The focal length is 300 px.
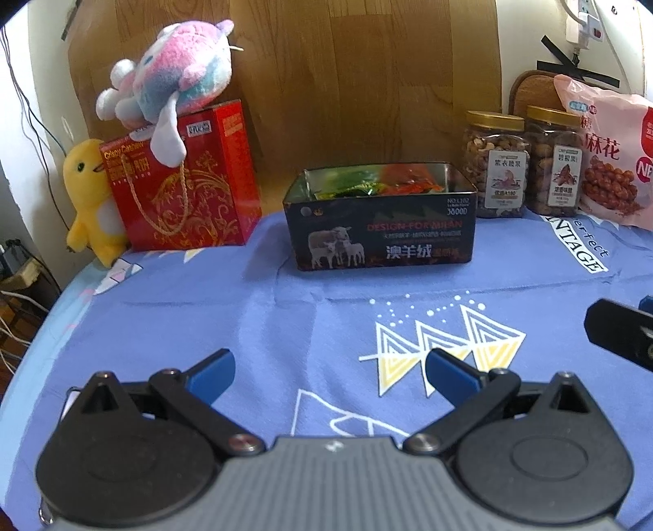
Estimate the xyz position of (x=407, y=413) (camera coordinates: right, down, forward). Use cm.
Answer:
(5.2, 9.4, 19.3)

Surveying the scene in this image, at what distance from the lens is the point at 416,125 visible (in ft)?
1.368

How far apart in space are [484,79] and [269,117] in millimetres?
346

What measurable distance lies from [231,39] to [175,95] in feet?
0.544

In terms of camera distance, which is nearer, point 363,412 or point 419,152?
point 363,412

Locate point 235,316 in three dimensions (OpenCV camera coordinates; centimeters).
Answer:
(-9.8, 3.7, 28.8)

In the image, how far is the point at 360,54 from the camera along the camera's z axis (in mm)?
346

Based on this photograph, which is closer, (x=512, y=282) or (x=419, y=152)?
(x=512, y=282)

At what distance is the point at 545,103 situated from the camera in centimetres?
34.2

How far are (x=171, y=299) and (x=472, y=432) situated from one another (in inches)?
13.58

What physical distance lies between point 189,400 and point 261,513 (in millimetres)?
43

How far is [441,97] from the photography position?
0.383 meters

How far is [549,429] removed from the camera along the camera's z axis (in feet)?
0.171

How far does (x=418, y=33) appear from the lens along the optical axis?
0.315m

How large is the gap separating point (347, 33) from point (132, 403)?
0.467 meters

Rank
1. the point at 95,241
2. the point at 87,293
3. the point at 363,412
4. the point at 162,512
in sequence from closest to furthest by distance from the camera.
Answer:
the point at 162,512 → the point at 363,412 → the point at 87,293 → the point at 95,241

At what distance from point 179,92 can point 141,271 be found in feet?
0.812

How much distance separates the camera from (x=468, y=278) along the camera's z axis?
29.2 cm

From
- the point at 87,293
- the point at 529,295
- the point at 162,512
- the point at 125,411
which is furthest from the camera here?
the point at 87,293

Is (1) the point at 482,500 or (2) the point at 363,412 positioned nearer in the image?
(1) the point at 482,500

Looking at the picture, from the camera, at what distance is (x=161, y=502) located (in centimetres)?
3.6

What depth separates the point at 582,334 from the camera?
20.9 cm

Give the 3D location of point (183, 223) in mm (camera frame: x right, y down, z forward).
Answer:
(-205, -77, 371)
